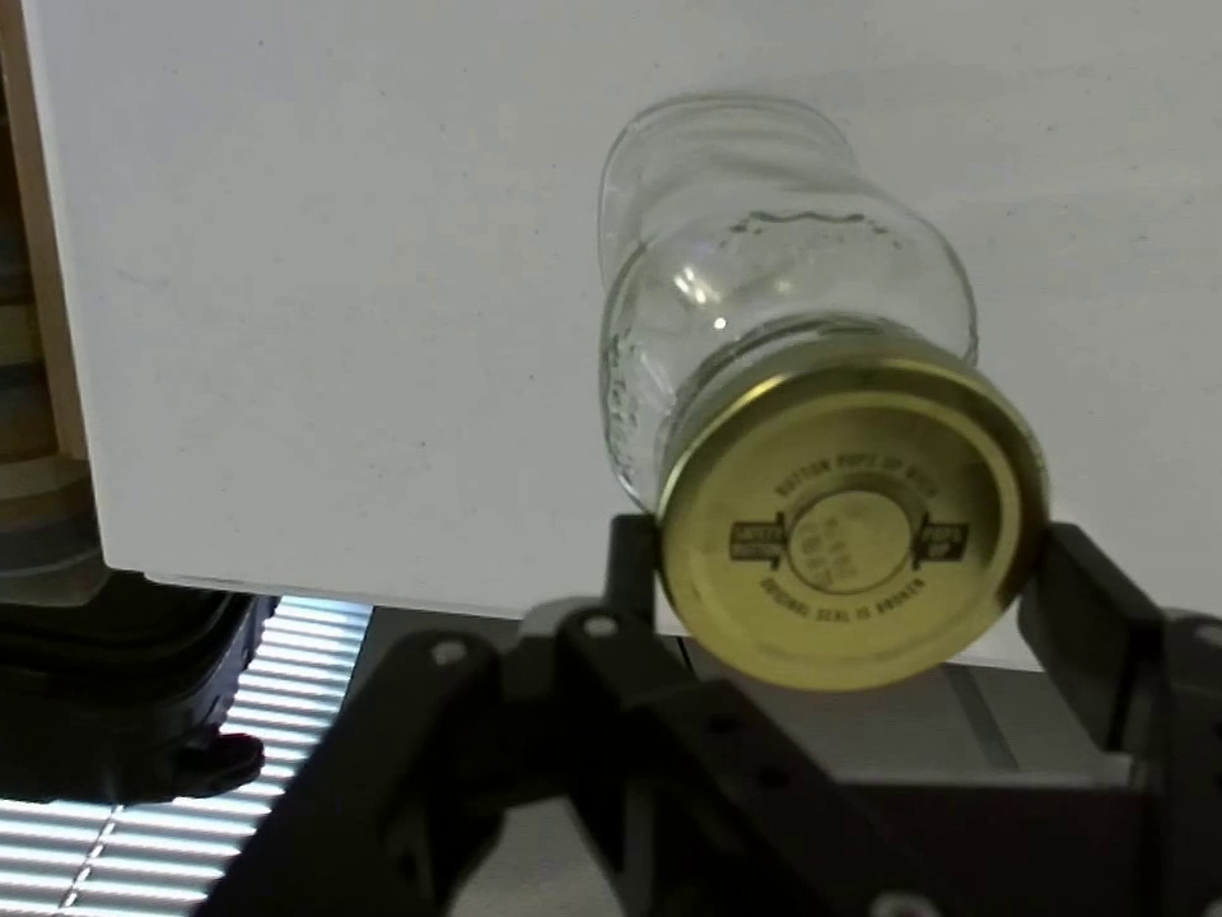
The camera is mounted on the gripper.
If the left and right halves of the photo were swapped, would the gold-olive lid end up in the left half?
Yes.
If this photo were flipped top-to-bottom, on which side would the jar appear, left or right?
Right.
